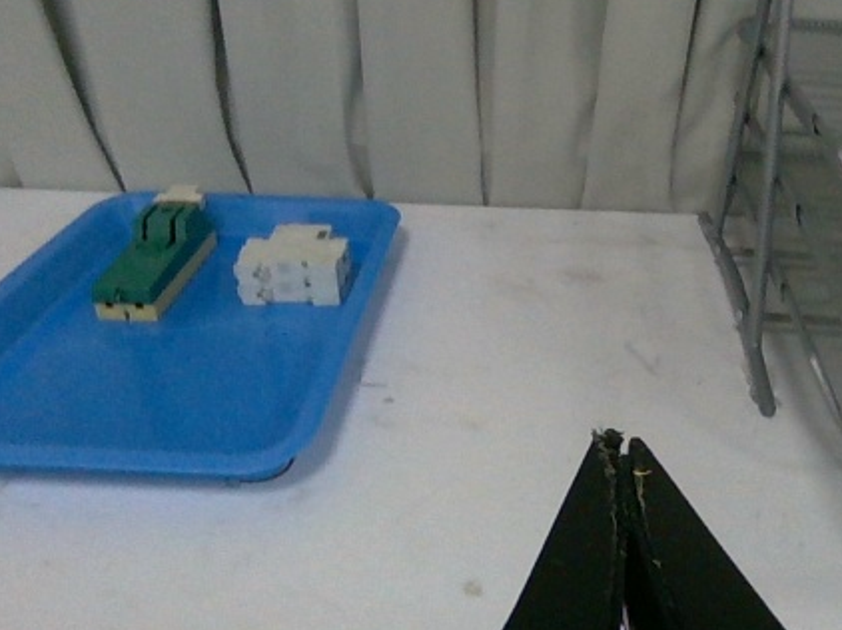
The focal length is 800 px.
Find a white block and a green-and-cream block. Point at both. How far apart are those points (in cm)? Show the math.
White block: at (292, 268), depth: about 57.9 cm
Green-and-cream block: at (152, 264), depth: about 58.0 cm
Offset across the image: about 10.3 cm
Depth offset = 58.0 - 57.9 = 0.1 cm
Distance = sqrt(offset across the image^2 + depth offset^2) = sqrt(10.3^2 + 0.1^2) = 10.3 cm
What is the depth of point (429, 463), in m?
0.460
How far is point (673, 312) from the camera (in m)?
0.604
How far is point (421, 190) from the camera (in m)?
0.722
